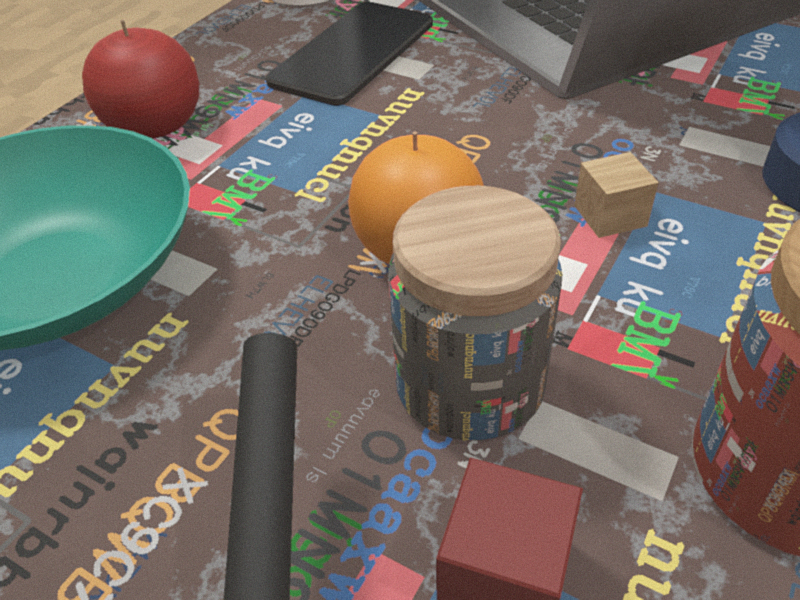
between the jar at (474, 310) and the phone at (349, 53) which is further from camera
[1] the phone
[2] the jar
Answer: 1
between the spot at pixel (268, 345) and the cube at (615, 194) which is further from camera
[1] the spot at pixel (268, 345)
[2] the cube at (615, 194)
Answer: 2
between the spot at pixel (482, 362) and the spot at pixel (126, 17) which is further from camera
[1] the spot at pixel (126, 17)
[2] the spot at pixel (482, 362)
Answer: 1
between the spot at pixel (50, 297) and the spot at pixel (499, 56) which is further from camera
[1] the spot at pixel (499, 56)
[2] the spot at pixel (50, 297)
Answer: 1
